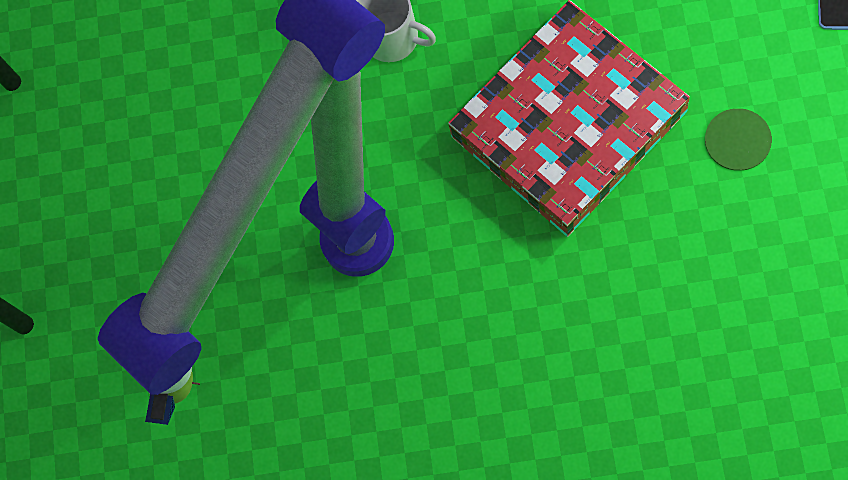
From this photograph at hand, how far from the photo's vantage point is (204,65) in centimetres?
215.8

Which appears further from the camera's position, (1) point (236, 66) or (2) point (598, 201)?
(1) point (236, 66)

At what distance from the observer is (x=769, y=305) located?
1.965 m

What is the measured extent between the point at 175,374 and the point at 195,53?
0.701 meters

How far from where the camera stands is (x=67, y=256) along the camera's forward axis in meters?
2.093

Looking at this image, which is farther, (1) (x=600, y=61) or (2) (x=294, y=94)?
(1) (x=600, y=61)

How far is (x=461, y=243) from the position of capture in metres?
2.036

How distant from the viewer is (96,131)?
2146mm

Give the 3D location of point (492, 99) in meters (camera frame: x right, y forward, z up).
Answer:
(0.096, 2.031, 0.197)

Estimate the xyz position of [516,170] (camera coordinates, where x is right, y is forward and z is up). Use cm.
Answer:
(12.8, 199.7, 9.6)

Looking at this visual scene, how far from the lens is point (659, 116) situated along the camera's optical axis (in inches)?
78.65

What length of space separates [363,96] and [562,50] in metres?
0.299

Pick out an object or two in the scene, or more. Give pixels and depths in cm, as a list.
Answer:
- coaster (738, 139): 203.3 cm

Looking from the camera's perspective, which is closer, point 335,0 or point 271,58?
point 335,0

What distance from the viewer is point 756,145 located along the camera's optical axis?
2.028 m

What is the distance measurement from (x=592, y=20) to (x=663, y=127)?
185mm

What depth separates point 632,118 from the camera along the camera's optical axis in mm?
2001

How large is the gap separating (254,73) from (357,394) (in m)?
0.511
